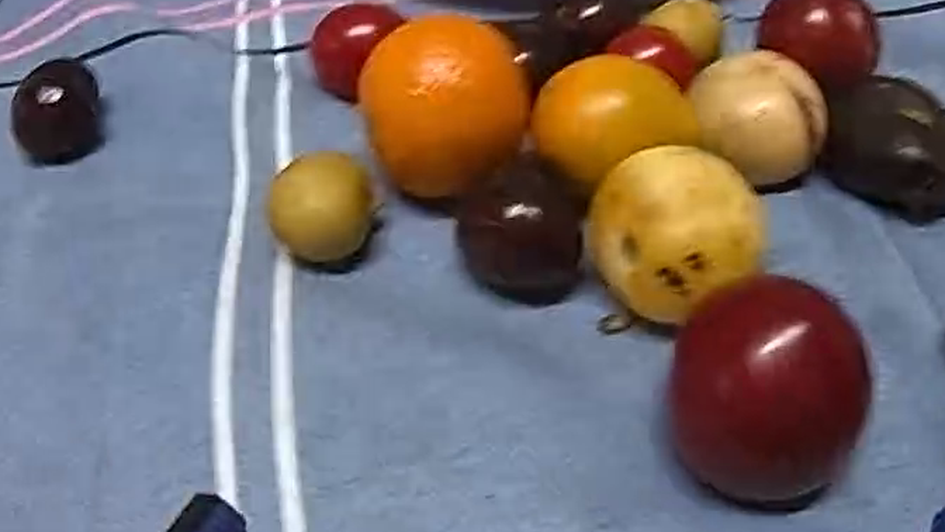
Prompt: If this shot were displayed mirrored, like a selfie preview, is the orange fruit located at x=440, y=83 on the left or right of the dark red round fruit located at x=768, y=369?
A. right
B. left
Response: A

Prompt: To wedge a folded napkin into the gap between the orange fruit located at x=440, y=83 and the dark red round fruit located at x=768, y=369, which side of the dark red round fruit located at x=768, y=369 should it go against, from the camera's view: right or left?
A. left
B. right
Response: A

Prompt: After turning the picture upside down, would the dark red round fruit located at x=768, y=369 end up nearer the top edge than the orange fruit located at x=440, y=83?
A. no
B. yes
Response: B

